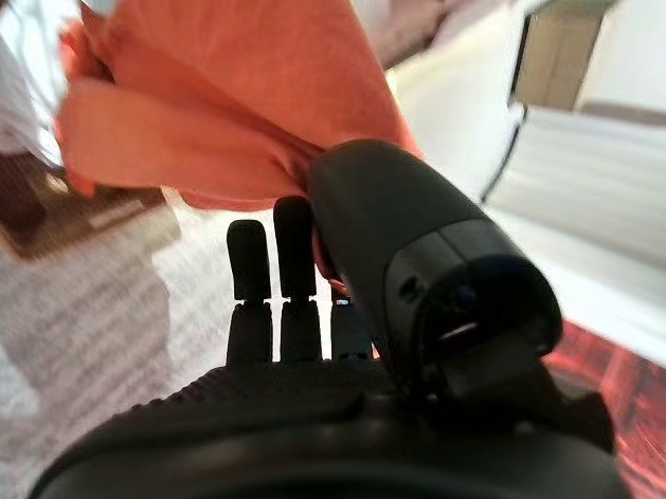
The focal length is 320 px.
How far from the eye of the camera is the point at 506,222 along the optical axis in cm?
292.7

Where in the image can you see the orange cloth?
(220, 103)

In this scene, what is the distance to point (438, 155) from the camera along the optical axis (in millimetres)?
2053

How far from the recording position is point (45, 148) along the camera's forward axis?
467mm

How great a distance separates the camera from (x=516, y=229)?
9.352 ft
